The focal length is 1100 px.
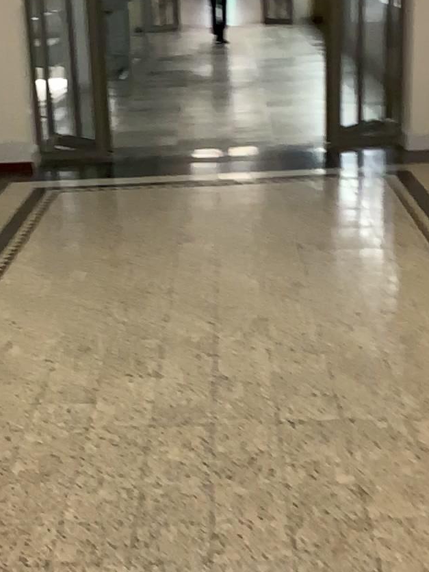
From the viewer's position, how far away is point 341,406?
3.55 metres

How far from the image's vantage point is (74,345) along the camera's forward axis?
164 inches

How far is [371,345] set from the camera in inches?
159

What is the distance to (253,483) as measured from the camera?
307 cm

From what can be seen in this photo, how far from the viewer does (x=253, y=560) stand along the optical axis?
268 cm

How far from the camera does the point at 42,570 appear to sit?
2.66 meters

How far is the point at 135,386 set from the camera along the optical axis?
3771mm
